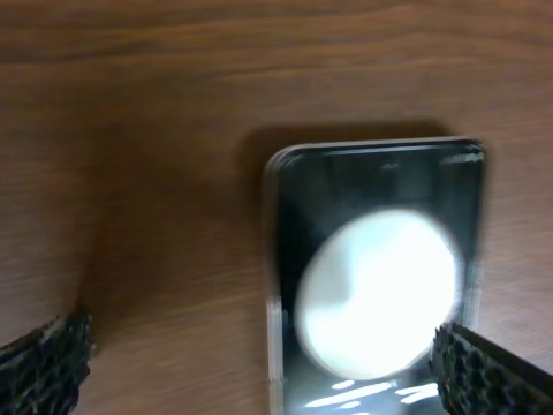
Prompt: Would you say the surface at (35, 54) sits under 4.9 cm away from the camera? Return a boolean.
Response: False

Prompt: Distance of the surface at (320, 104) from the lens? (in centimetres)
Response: The depth is 10.3 cm.

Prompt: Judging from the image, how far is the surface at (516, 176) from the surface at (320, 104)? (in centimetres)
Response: Roughly 7.8 cm in a straight line.

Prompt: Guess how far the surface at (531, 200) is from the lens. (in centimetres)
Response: 13.5 cm.

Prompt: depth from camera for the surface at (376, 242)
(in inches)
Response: The surface at (376, 242) sits about 4.3 in away.

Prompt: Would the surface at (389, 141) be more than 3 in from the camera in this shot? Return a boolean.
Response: True

